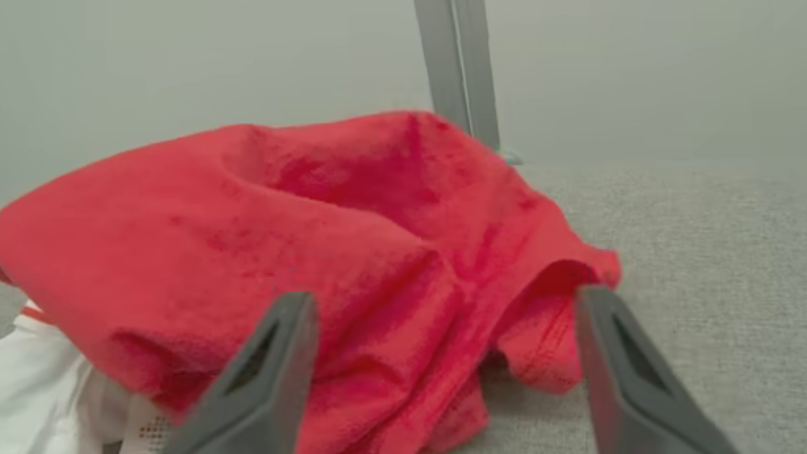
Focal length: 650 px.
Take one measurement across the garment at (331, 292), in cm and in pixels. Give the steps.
True span ≈ 14.8 cm
Edges: (190, 135), (465, 442)
Apparent span = √((465 − 190)² + (442 − 135)²) = 412 px
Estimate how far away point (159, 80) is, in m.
0.819
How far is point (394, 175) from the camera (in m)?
0.309
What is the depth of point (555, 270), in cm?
22.3
